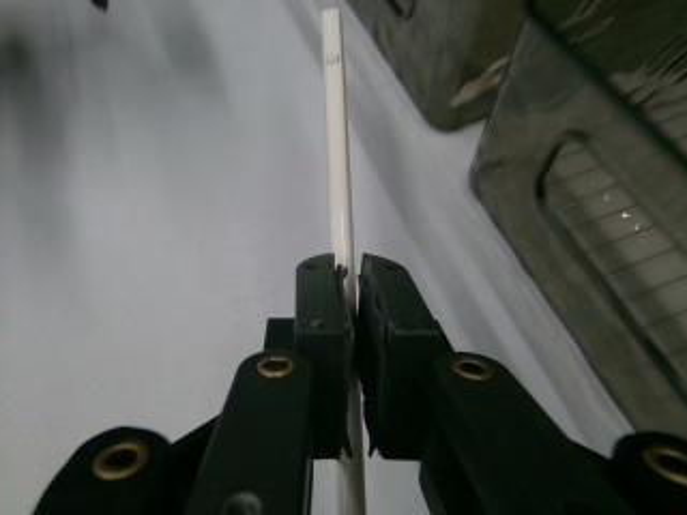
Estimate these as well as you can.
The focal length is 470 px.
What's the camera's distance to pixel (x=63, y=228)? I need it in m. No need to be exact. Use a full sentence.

The depth of pixel (x=63, y=228) is 0.19m.

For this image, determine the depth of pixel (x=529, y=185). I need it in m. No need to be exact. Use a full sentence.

Pixel (x=529, y=185) has a depth from the camera of 0.16m.

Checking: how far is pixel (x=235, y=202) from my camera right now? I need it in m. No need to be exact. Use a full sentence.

Pixel (x=235, y=202) lies at roughly 0.19m from the camera.

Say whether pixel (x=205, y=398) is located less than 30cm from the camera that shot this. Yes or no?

Yes

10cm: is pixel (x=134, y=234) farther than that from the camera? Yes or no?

Yes

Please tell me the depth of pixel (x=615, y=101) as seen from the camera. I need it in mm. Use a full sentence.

The estimated depth of pixel (x=615, y=101) from the camera is 112mm.

